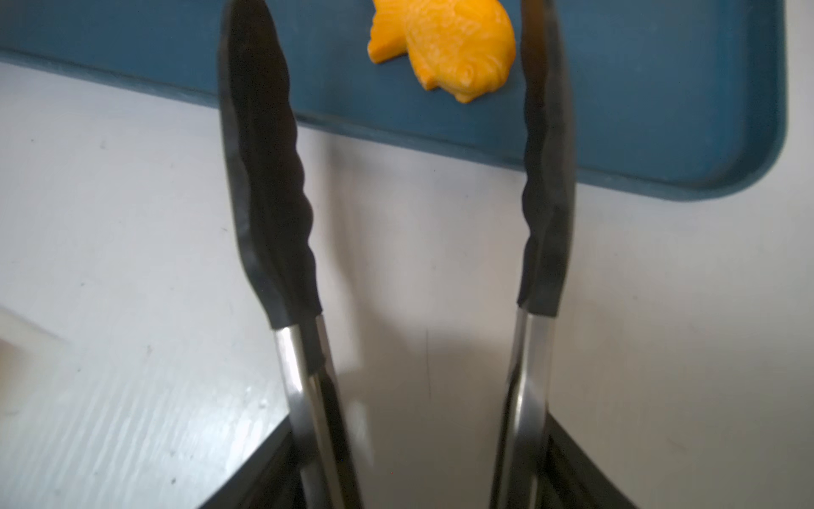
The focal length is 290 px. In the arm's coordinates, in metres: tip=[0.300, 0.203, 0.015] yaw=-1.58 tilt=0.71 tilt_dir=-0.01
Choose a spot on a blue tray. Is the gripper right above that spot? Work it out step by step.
Blue tray: at (679, 68)
Where the gripper would land: (414, 407)
Offset right in the image: about 0.116 m
Offset up in the image: about 0.130 m
Image right, in the arm's axes = (cos(yaw), sin(yaw)) = (cos(-1.58), sin(-1.58)) = (-0.009, -1.000)
Image up, in the arm's axes = (-sin(yaw), cos(yaw)) = (1.000, -0.009)
Move = offset right * image right + offset up * image up = 0.116 * (-0.009, -1.000) + 0.130 * (1.000, -0.009) = (0.129, -0.117) m
Target = tip + move = (0.300, 0.203) + (0.129, -0.117) = (0.429, 0.086) m
Length of the move = sqrt(0.129^2 + (-0.117)^2) = 0.174 m
Lined up (within 0.02 m)? 0.174 >= 0.02, so no
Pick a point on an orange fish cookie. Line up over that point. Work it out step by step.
Orange fish cookie: at (453, 36)
Where the gripper would land: (414, 407)
Offset right in the image: about 0.013 m
Offset up in the image: about 0.125 m
Image right, in the arm's axes = (cos(yaw), sin(yaw)) = (cos(-1.58), sin(-1.58)) = (-0.009, -1.000)
Image up, in the arm's axes = (-sin(yaw), cos(yaw)) = (1.000, -0.009)
Move = offset right * image right + offset up * image up = 0.013 * (-0.009, -1.000) + 0.125 * (1.000, -0.009) = (0.125, -0.014) m
Target = tip + move = (0.300, 0.203) + (0.125, -0.014) = (0.425, 0.189) m
Length of the move = sqrt(0.125^2 + (-0.014)^2) = 0.126 m
Lined up before the move (within 0.02 m)? 0.126 >= 0.02, so no
